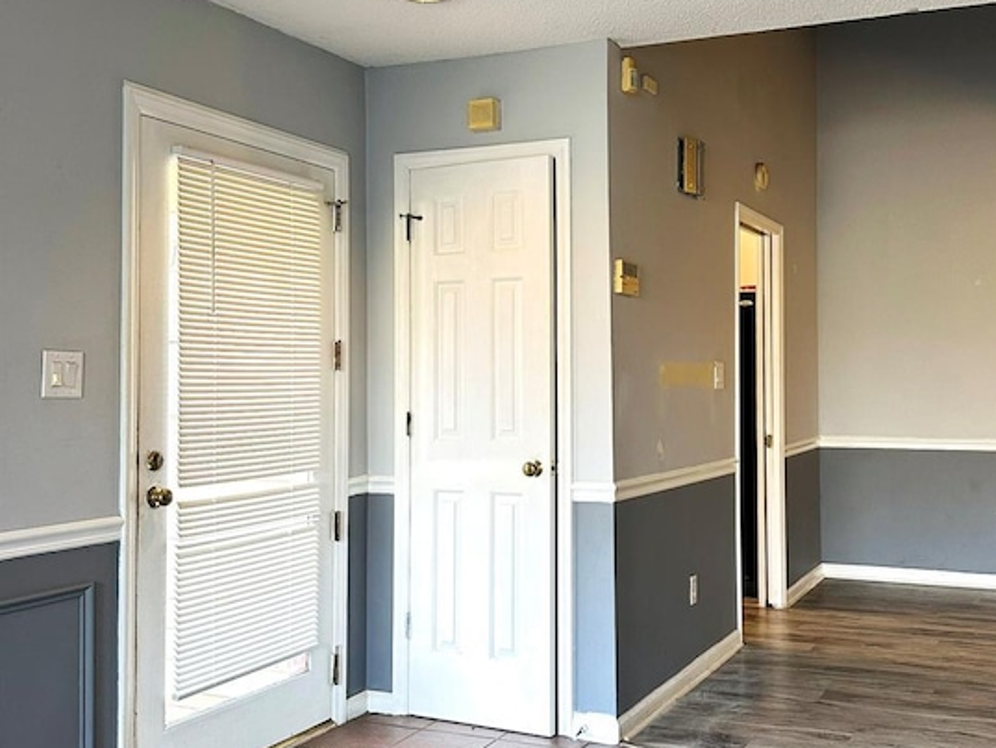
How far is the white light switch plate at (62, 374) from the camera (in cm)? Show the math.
Endpoints: (62, 350), (62, 400)
Real size ≈ 13.0 cm
Apparent size = 400 - 350 = 50 px
Focal length ≈ 1110 px
Distance from the camera = focal length · real size / apparent size = 1110 · 13.0 / 50 = 288.6 cm
